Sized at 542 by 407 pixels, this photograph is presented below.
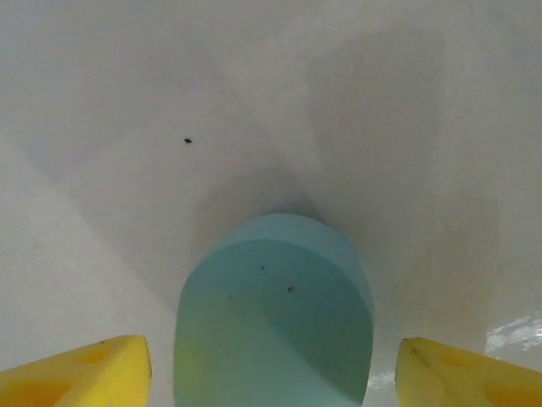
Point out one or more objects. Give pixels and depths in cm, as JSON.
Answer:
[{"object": "mint charging case", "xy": [275, 346], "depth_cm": 8.2}]

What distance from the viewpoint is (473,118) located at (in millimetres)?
88

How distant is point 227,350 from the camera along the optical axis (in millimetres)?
85

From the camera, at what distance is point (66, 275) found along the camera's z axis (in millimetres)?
120

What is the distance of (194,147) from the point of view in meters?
0.103

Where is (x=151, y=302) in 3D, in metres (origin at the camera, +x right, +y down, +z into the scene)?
(-0.033, 0.027, 0.117)

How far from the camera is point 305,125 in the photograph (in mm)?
96

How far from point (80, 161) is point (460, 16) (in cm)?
9.5

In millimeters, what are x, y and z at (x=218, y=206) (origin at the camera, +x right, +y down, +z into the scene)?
(-13, 1, 105)

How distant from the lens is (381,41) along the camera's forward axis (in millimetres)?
88

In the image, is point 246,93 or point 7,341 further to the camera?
point 7,341

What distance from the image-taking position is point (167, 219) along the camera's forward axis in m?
0.109

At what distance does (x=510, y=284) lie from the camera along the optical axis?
9.5 cm

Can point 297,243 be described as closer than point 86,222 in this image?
Yes

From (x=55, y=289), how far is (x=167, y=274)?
0.122ft

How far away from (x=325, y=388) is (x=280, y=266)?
0.026 meters

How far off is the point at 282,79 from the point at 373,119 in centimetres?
2.2

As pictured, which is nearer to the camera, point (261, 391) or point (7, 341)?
point (261, 391)
